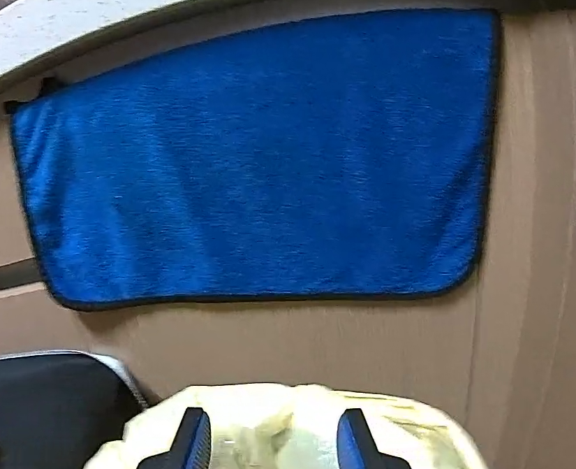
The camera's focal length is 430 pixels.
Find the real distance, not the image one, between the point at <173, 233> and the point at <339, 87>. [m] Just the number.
0.163
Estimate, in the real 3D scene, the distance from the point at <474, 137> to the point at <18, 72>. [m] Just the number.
0.345
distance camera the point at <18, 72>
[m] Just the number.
0.272
